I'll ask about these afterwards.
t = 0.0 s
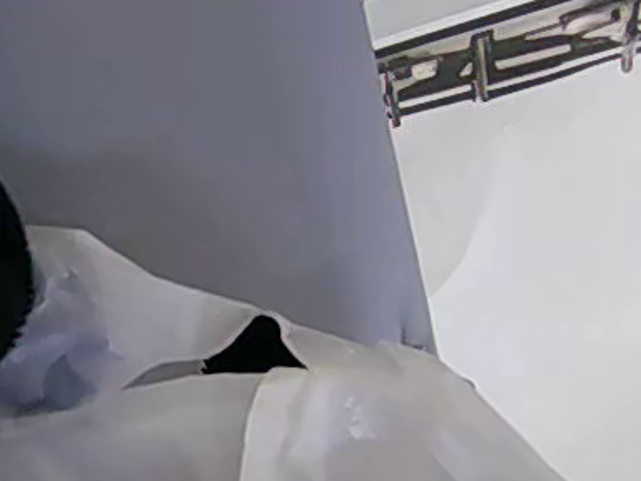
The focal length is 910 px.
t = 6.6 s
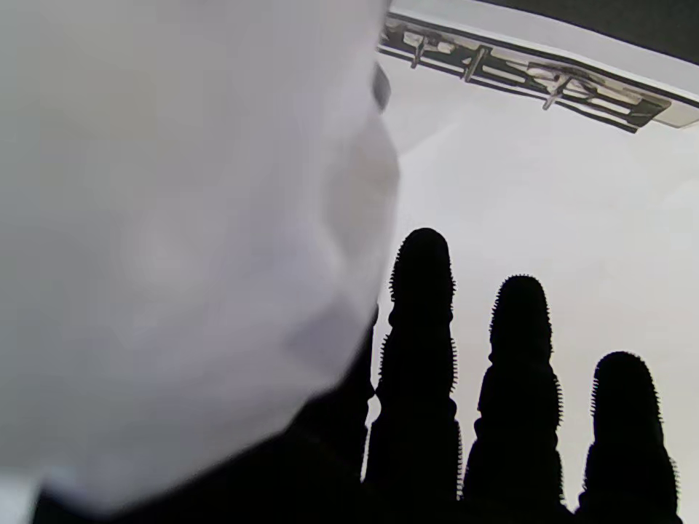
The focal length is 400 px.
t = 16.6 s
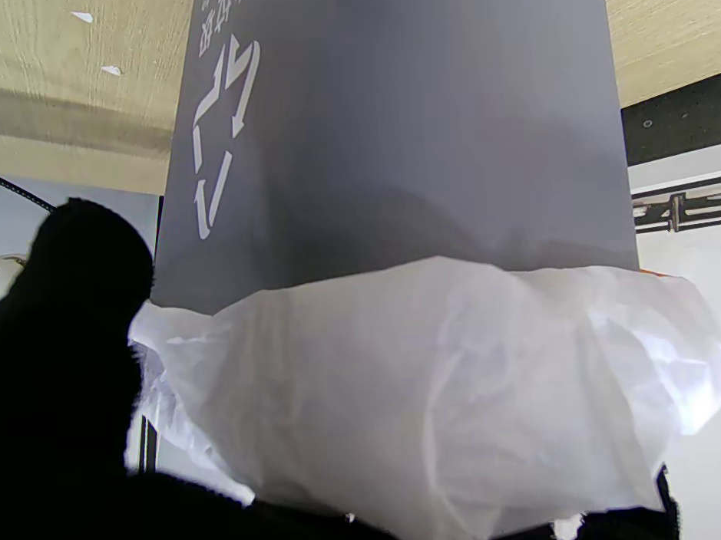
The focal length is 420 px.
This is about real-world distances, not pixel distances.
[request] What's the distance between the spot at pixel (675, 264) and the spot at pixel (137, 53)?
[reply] 54.2 cm
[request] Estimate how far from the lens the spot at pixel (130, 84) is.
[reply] 39.9 cm
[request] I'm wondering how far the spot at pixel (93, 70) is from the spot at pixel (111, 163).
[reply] 28.8 cm
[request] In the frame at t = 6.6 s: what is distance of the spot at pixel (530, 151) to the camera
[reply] 38.1 cm
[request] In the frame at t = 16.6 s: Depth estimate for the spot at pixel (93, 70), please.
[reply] 37.7 cm
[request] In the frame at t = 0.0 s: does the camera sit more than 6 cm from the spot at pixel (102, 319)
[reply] Yes
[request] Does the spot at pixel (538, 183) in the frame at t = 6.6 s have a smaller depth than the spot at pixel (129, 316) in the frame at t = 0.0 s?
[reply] No
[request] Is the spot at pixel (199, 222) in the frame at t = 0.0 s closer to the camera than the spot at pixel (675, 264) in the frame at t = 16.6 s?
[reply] Yes
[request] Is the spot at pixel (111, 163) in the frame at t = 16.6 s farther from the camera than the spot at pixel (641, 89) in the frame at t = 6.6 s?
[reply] Yes
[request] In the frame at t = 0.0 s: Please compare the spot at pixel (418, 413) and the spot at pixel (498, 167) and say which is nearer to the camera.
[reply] The spot at pixel (418, 413)
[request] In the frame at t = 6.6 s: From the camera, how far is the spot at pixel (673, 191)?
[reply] 34.5 cm
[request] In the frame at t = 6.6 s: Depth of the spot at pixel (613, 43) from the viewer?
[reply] 35.0 cm
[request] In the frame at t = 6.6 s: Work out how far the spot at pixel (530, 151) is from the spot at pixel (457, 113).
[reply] 8.3 cm
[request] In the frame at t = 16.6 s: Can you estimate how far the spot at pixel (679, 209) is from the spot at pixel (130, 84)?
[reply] 55.8 cm
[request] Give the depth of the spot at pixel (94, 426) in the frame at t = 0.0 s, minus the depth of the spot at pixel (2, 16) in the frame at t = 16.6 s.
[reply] -19.6 cm
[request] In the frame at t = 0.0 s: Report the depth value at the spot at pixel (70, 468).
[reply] 10.9 cm
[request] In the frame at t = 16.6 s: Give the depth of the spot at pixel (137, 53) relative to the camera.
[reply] 34.7 cm
